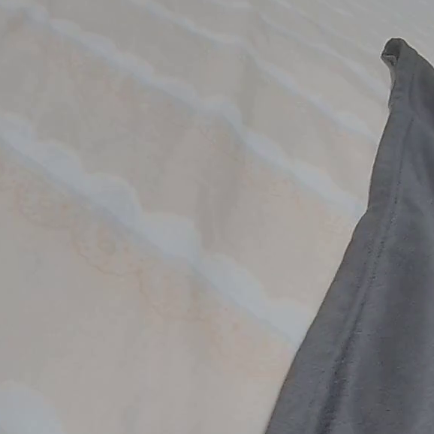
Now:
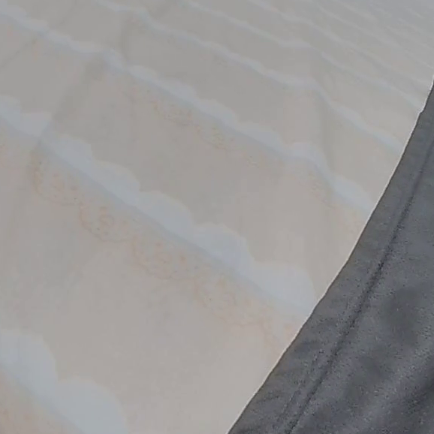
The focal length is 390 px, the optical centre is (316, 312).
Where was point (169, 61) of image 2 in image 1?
[95, 16]
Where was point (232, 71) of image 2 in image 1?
[159, 27]
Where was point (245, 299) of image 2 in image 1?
[123, 249]
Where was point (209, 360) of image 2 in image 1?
[77, 309]
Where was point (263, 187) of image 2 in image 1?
[165, 137]
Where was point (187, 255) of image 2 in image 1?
[69, 203]
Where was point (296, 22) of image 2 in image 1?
out of view
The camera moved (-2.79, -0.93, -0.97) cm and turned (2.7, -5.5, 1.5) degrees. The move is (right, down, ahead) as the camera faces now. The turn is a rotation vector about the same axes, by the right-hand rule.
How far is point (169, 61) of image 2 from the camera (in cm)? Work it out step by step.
In image 1: (95, 16)
Lens distortion: too large to triangulate
Estimated depth ≈ 21.3 cm
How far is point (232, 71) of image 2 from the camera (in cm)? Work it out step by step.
In image 1: (159, 27)
Lens distortion: too large to triangulate
Estimated depth ≈ 22.7 cm
